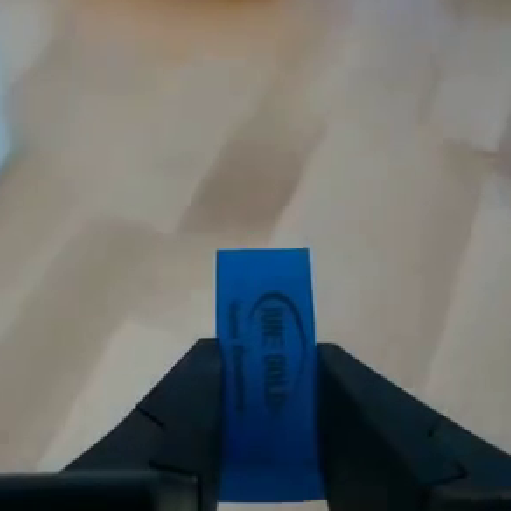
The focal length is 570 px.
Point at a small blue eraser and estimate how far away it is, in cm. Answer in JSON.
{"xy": [265, 305], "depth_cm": 11.5}
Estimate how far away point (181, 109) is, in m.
0.34
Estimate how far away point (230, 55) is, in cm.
35.8
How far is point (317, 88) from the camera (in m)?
0.34
